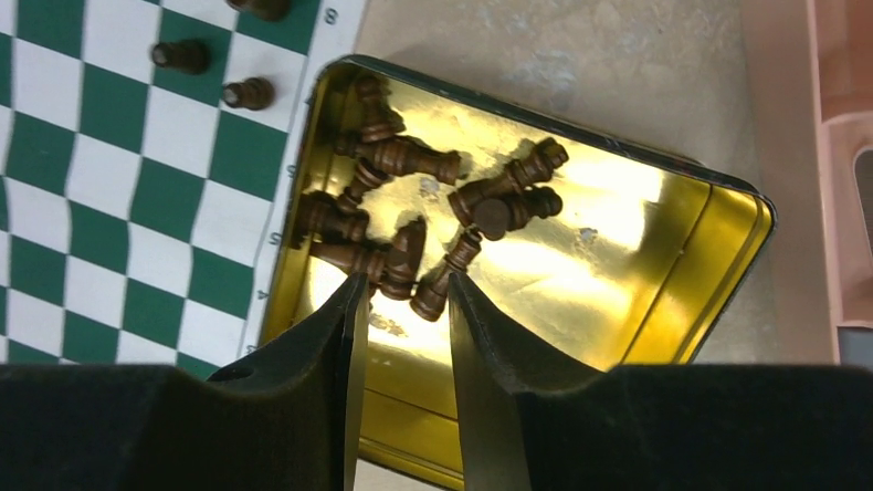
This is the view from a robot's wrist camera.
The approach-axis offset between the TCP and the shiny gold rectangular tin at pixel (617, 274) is 46 mm.
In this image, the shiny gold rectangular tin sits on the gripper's right.
